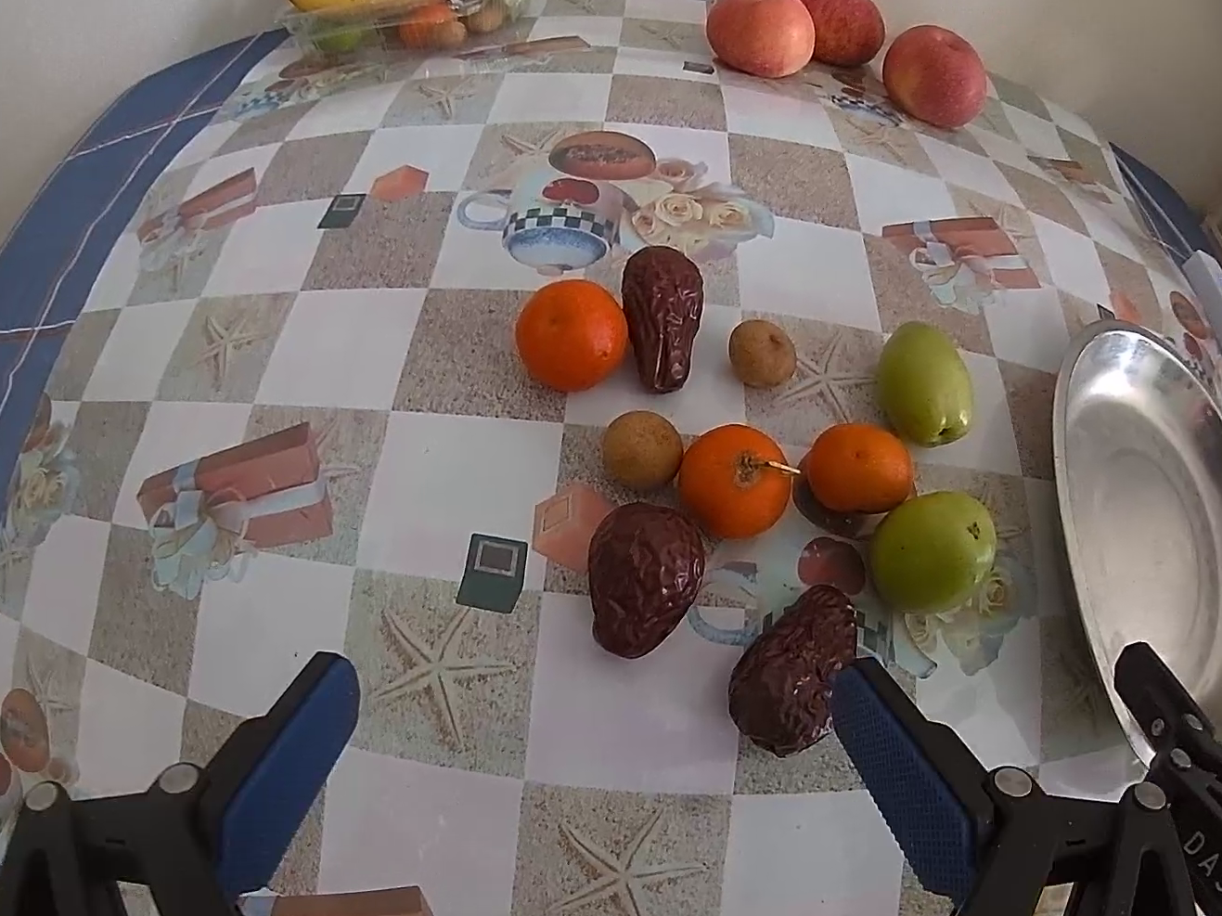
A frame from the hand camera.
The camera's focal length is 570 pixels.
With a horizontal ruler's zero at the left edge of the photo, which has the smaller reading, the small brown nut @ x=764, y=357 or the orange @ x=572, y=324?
the orange
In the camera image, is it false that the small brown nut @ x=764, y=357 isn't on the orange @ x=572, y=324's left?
no
